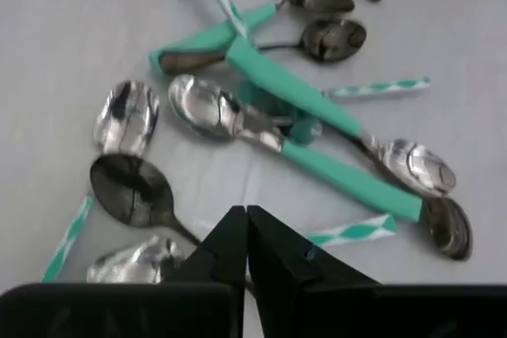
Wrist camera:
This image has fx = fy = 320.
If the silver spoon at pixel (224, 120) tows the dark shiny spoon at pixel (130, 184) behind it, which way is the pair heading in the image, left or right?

right

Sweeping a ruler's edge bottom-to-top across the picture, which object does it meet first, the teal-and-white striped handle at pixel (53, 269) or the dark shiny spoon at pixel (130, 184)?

the teal-and-white striped handle

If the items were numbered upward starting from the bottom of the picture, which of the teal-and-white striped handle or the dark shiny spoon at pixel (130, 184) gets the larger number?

the dark shiny spoon

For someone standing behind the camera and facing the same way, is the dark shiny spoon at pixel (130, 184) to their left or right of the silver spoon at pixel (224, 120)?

left

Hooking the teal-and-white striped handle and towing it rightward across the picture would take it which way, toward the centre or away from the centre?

toward the centre

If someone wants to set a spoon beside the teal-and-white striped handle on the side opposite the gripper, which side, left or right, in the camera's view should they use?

left

